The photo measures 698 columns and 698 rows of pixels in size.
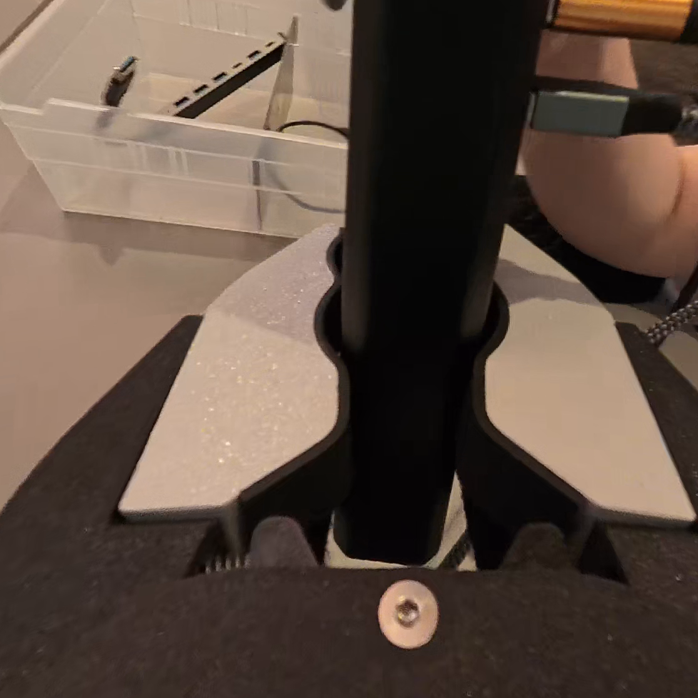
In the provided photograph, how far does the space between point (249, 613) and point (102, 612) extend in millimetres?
17

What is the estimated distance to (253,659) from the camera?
0.05 meters

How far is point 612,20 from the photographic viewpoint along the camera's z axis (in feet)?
0.19

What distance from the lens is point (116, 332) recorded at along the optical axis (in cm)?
32.7

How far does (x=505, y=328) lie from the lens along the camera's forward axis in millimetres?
89

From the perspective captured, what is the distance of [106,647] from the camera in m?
0.06

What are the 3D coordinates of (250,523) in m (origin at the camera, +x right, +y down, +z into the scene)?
(-0.011, 0.020, 0.071)

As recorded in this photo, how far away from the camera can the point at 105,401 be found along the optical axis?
84 millimetres

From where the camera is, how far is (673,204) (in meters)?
0.32

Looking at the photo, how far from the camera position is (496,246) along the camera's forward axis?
0.07m

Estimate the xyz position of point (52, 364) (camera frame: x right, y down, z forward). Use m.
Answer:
(-0.161, 0.001, 0.314)

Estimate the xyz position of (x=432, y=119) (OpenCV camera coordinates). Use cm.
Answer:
(1.1, -3.0, 5.9)

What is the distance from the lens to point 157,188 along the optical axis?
33.8 centimetres
